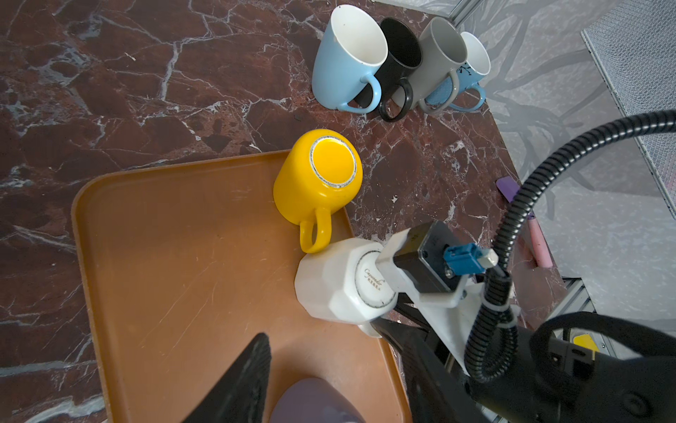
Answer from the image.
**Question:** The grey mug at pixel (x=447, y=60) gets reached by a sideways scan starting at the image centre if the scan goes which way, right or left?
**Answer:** right

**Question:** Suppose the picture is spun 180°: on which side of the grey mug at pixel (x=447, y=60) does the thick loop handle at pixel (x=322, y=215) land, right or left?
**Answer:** right

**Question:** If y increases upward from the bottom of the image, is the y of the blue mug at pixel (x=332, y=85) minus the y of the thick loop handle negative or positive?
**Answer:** positive

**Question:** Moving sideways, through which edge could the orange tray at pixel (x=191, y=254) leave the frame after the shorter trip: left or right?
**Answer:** left

